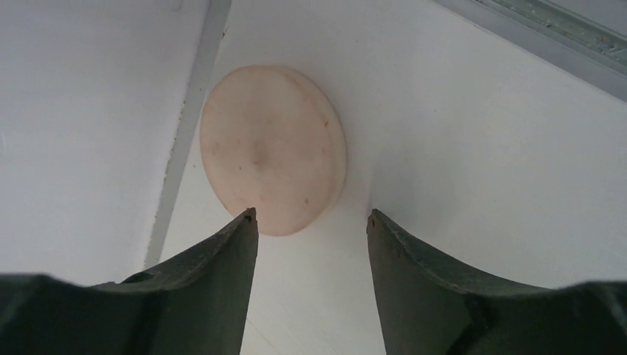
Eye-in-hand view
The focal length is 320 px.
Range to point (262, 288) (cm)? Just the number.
20.9
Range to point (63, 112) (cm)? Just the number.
16.7
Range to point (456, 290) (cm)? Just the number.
6.1
